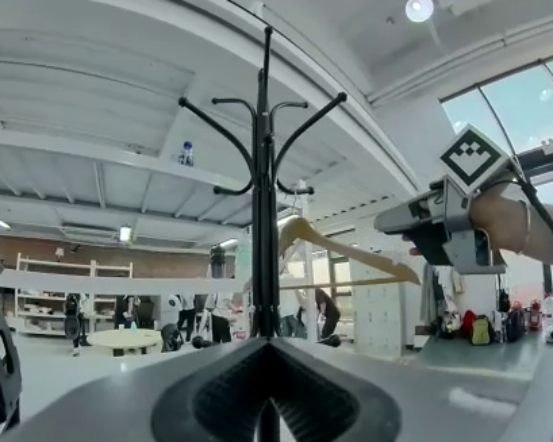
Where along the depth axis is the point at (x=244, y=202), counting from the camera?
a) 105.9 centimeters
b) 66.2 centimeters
a
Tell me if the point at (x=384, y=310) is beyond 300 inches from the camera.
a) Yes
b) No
b
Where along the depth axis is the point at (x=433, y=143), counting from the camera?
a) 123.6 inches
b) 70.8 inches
a
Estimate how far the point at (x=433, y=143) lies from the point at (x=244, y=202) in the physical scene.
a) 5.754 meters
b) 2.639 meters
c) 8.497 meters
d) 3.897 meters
d
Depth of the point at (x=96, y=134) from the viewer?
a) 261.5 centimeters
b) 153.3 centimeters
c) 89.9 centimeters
b
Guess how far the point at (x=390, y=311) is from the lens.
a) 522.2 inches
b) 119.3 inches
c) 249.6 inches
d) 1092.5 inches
b
